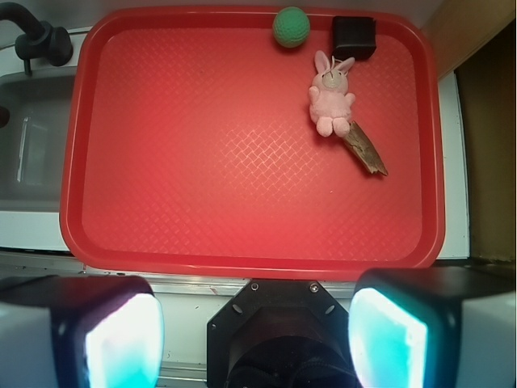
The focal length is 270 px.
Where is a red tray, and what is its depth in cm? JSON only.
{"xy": [187, 178], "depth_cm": 29.3}
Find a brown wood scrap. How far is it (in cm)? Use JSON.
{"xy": [366, 149], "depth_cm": 27.1}
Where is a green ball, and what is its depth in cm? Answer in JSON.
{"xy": [291, 27], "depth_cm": 27.6}
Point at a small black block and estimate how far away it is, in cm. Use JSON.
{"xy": [355, 36], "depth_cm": 28.0}
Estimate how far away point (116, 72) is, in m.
0.309
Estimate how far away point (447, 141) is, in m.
0.292
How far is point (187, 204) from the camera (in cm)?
29.1
